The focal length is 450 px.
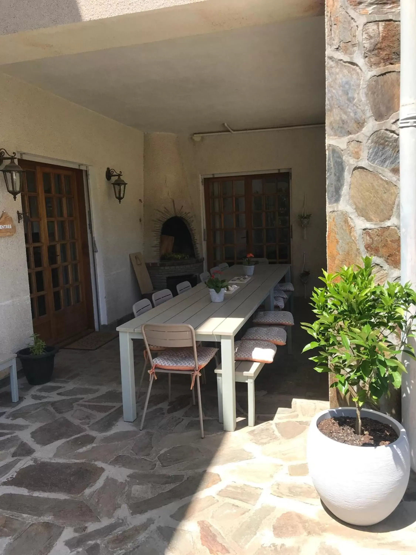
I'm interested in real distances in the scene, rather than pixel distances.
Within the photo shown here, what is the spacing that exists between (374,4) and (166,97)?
10.9 ft

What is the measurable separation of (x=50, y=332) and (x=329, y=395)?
356 cm

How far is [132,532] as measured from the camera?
2.16 m

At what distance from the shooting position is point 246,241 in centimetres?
782

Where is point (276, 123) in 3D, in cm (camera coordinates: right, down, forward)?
(106, -237, 698)

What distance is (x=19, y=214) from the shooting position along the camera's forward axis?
4.36 m

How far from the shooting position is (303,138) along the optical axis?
7223 millimetres

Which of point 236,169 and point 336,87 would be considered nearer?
point 336,87

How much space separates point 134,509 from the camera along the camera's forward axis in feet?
7.63

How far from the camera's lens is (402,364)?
87.7 inches

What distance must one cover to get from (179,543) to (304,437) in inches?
46.2

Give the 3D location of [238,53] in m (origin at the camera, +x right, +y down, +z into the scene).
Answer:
(0.27, -1.98, 4.00)

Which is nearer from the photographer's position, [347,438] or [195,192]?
[347,438]

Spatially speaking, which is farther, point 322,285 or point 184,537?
point 322,285

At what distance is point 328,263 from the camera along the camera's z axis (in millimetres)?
2609

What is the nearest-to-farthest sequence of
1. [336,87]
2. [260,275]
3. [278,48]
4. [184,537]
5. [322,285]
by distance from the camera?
[184,537] → [336,87] → [278,48] → [260,275] → [322,285]

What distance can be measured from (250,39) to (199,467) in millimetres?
3253

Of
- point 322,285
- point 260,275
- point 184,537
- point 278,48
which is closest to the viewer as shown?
point 184,537

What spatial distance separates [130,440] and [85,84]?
11.7ft

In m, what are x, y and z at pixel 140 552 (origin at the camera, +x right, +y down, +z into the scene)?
(-0.30, 1.23, 2.04)

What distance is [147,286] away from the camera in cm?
707

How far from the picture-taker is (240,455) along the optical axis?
2773mm

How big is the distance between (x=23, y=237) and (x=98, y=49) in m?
2.03
